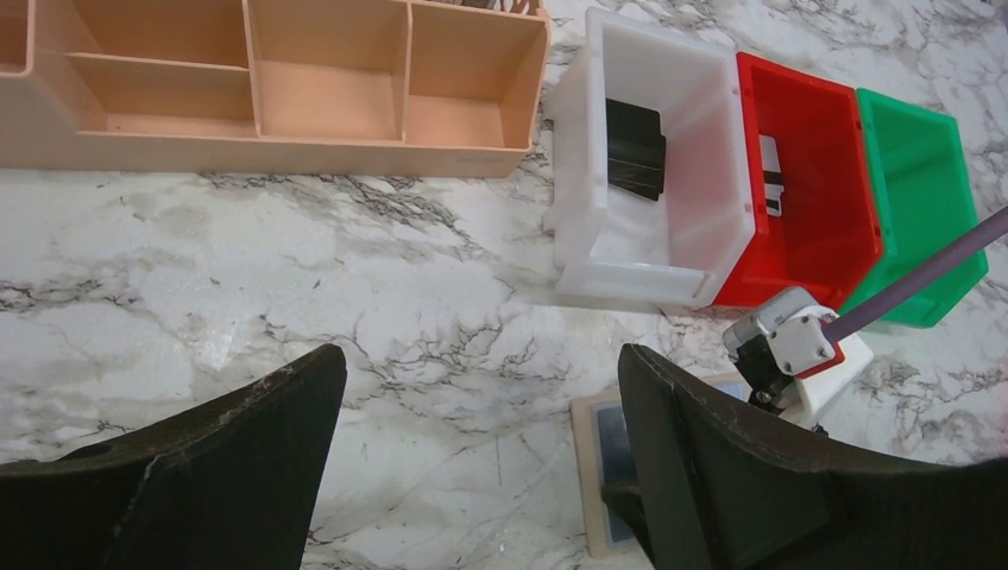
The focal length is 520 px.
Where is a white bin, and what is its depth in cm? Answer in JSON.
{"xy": [646, 249], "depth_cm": 39.7}
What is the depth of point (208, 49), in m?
0.28
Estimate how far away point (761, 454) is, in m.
0.07
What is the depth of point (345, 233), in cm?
32.5
